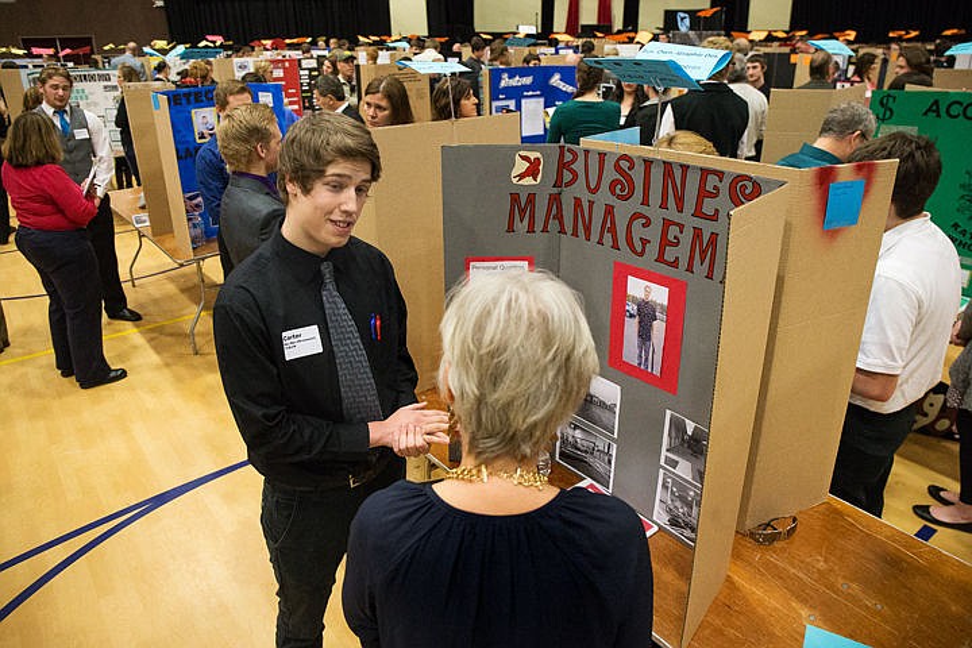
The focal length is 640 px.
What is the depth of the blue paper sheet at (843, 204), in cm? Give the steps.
Edge pixels: (843, 180), (843, 228)
Physical size ≈ 9.0 cm
Size in pixels = 228 − 180 = 48 px
Distance from the camera = focal length × physical size / size in pixels = 640 × 9.0 / 48 = 120.0 cm
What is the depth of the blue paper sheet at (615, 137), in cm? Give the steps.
Edge pixels: (583, 138), (640, 138)
Physical size ≈ 14.4 cm
Size in pixels = 640 − 583 = 57 px
Distance from the camera = focal length × physical size / size in pixels = 640 × 14.4 / 57 = 161.7 cm
